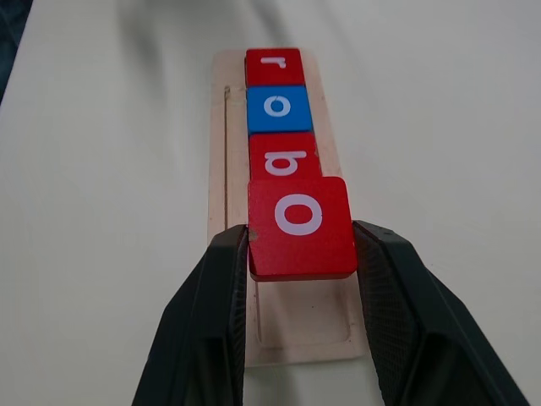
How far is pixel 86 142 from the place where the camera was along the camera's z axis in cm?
17.9

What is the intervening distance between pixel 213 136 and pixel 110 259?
8.0 cm

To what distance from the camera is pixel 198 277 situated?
72mm

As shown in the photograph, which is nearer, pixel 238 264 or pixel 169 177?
pixel 238 264

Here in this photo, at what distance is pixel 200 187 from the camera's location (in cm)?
16.5

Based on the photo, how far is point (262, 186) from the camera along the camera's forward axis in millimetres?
107

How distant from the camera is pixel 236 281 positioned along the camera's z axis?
70 millimetres

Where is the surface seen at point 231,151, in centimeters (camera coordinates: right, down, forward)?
(-1.8, -2.6, 17.3)

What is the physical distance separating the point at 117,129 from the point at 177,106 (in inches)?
1.39

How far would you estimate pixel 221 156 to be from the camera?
173 millimetres

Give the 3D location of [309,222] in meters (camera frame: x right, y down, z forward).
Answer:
(0.013, 0.006, 0.100)

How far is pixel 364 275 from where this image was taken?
9.0cm

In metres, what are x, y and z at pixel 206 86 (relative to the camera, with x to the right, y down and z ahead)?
(-0.036, -0.070, 0.200)

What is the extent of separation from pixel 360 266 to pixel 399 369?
1.27 inches

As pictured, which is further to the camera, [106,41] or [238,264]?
[106,41]

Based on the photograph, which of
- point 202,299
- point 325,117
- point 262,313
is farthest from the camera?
point 325,117

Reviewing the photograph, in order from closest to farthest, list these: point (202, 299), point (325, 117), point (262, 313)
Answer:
1. point (202, 299)
2. point (262, 313)
3. point (325, 117)

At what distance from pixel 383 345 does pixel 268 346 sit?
6.1 cm

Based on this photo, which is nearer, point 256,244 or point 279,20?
point 256,244

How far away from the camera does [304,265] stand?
3.68 inches

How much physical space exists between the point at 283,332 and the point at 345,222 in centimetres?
5.5

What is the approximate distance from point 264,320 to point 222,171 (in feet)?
0.247

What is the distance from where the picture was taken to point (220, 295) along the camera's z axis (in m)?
0.066
